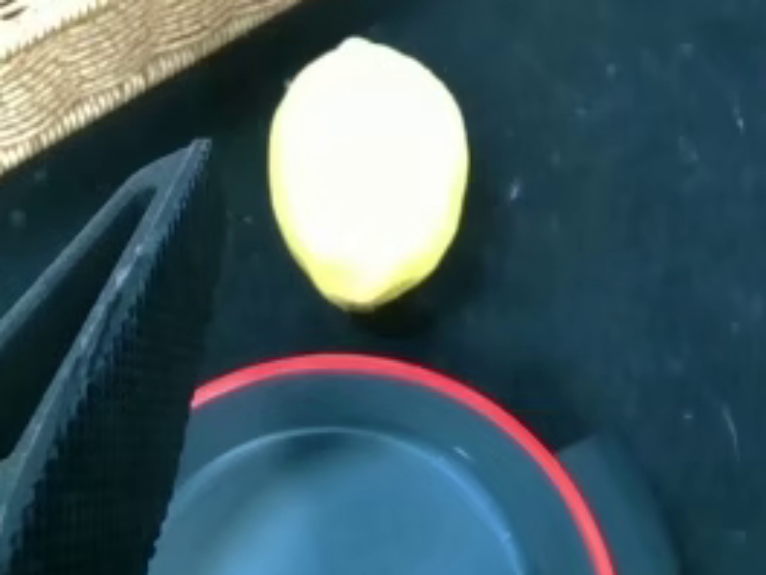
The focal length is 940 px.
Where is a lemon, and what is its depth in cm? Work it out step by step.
Position in the image: (369, 137)
Edges: (303, 72), (433, 268)
Size in pixels = √((433 − 303)² + (268 − 72)²) = 235 px
Physical size ≈ 7.4 cm
Distance from the camera = focal length × physical size ÷ size in pixels = 940 × 7.4 ÷ 235 = 29.6 cm
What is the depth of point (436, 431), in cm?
28.6
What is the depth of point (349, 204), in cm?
28.3
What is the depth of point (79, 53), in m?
0.290
